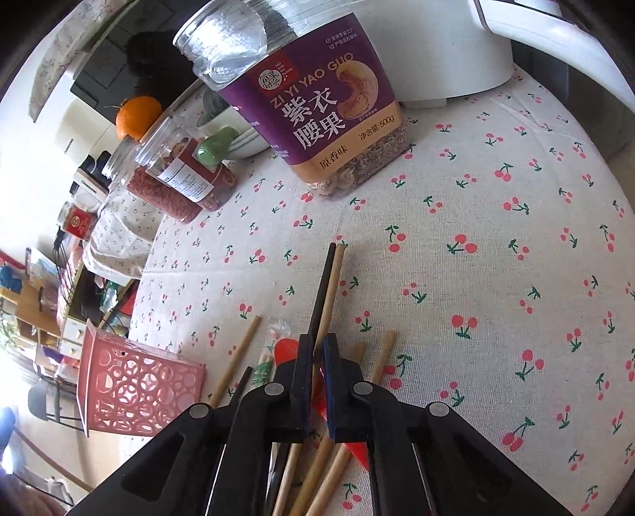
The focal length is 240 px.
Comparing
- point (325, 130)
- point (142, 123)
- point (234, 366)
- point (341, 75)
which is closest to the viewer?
point (341, 75)

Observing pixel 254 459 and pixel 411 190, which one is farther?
pixel 411 190

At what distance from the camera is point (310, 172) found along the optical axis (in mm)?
149

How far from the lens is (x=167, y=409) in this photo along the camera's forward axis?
143 millimetres

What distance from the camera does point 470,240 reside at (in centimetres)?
11.6

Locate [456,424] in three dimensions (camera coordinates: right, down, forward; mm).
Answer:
(43, 45, 58)

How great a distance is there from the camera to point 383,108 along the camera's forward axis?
12.6 cm

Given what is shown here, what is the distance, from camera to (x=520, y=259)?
0.097 m

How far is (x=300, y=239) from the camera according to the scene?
0.178 m

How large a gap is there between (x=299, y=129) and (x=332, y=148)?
2.6 cm

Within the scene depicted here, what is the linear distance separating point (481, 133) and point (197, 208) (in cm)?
32.1

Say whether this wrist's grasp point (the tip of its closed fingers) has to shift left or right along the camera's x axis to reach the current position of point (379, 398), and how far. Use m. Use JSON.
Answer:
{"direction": "right", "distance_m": 0.019}

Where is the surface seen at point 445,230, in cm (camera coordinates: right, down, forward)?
(7.2, -2.8, 12.6)

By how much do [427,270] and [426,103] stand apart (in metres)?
0.156

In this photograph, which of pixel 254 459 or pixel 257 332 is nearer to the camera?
pixel 254 459

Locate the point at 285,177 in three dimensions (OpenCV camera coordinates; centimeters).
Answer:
(-3.2, -9.7, 21.7)

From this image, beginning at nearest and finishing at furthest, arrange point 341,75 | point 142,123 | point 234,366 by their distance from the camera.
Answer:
1. point 341,75
2. point 234,366
3. point 142,123

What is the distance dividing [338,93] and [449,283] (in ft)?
0.399

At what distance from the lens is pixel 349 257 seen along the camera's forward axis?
0.152m

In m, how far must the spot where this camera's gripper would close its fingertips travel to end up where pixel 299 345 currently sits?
0.023

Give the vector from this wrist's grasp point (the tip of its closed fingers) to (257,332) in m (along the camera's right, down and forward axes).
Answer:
(-0.045, 0.001, 0.037)

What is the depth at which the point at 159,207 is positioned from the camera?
257 millimetres

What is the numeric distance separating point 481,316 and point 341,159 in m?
0.125

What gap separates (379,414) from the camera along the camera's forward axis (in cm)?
6.5

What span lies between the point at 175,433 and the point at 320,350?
0.271 feet

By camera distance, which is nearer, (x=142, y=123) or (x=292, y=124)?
(x=292, y=124)

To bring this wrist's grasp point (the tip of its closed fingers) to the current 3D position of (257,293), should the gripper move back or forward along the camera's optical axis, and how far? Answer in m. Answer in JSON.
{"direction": "forward", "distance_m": 0.050}
